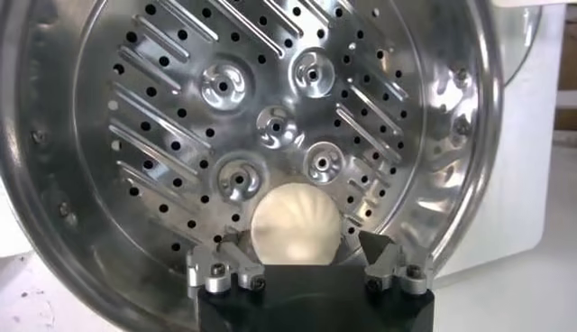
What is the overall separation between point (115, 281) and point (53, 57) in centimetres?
13.3

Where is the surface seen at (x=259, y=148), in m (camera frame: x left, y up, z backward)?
(0.026, 0.015, -0.236)

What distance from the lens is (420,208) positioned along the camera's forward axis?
0.249 m

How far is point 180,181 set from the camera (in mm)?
227

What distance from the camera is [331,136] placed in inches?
9.94

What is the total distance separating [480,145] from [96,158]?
0.274 m

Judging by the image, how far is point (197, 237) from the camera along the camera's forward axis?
9.42 inches

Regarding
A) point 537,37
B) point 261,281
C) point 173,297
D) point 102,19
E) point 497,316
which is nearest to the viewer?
point 261,281

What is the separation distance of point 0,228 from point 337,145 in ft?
0.746

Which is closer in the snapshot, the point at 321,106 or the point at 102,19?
the point at 102,19

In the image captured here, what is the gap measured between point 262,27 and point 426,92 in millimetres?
152

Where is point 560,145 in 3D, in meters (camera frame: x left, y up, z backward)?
(-1.031, 0.083, -1.124)

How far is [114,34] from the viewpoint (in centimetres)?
19.2

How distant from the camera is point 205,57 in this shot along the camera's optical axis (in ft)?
0.694

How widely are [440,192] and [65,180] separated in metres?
0.265

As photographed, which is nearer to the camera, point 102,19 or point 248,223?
point 102,19

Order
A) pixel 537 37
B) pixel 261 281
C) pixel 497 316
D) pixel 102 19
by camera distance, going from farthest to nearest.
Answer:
1. pixel 537 37
2. pixel 497 316
3. pixel 102 19
4. pixel 261 281

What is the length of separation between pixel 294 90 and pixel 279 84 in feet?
0.041

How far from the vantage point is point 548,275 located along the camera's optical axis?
0.506 metres

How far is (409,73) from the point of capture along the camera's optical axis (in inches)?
10.22

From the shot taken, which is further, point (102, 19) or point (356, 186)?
point (356, 186)

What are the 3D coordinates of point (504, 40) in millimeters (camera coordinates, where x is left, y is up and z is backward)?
(-334, 200, -460)

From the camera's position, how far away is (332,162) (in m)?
0.258
